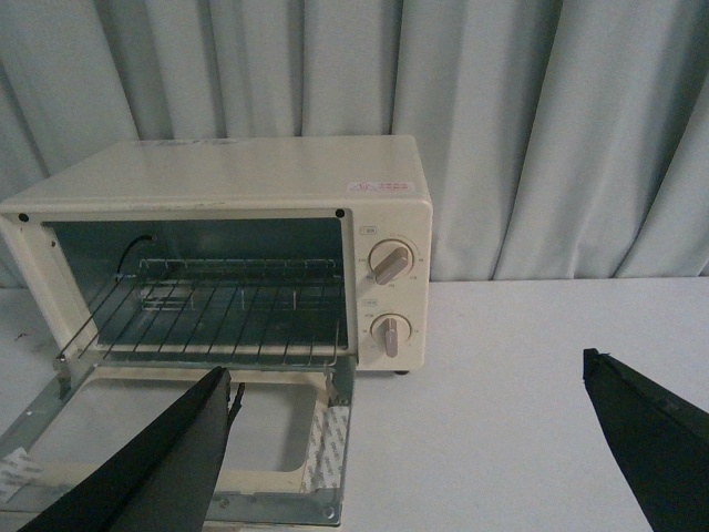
Question: What distance lies between the oven near [267, 259] and the tips of the gripper? Answer in cm. Use a full sentence.
Answer: The separation between the fingertips and the oven near [267, 259] measures 43.1 cm.

